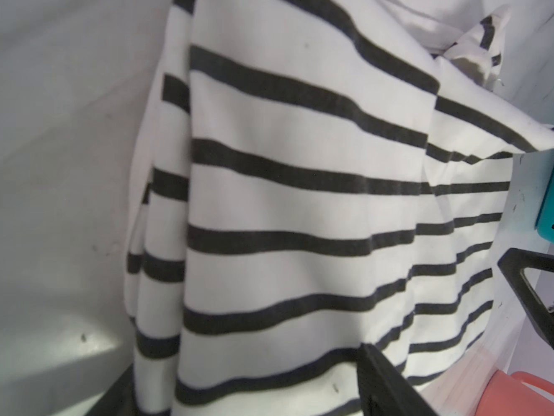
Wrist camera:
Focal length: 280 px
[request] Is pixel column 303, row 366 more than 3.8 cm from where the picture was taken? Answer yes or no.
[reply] Yes.
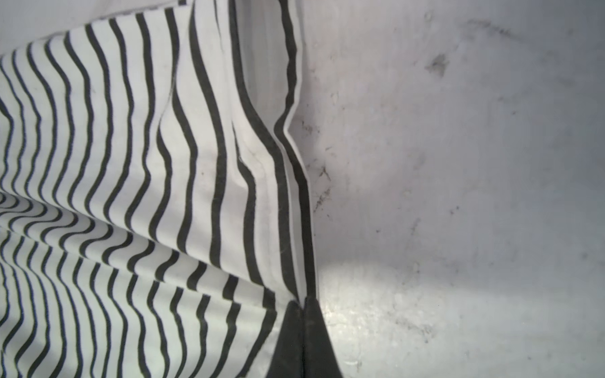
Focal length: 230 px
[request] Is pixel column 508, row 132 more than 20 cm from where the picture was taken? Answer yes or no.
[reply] No.
